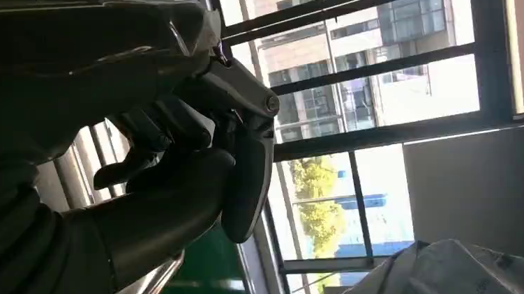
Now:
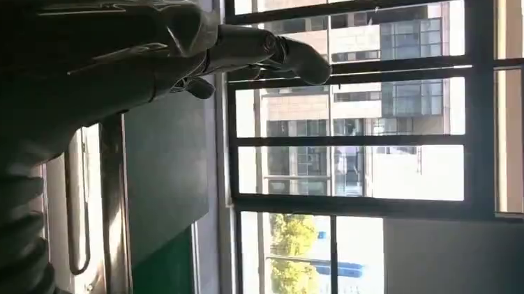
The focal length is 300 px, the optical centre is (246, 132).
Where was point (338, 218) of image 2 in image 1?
[356, 153]
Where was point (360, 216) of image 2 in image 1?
[378, 146]
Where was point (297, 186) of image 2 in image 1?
[309, 131]
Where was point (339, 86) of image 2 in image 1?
[335, 20]
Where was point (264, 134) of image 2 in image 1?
[267, 86]
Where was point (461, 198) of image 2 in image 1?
[476, 108]
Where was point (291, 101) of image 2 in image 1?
[288, 48]
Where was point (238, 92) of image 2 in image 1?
[233, 47]
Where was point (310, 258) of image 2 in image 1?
[334, 196]
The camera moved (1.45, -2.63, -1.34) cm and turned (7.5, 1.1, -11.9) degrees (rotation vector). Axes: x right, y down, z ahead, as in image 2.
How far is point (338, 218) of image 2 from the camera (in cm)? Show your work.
In image 1: (356, 153)
Lens distortion: small
Corrected for the turn = (356, 153) rotated by (-7.5, -1.1, 11.9) degrees = (341, 215)
Shift in x = 341 - 338 = 3 px, too small to triangulate
Estimated depth ≈ 191.5 cm
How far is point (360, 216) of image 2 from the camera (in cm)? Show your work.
In image 1: (378, 146)
Lens distortion: small
Corrected for the turn = (378, 146) rotated by (-7.5, -1.1, 11.9) degrees = (364, 212)
Shift in x = 364 - 360 = 4 px, too small to triangulate
Estimated depth ≈ 179.7 cm
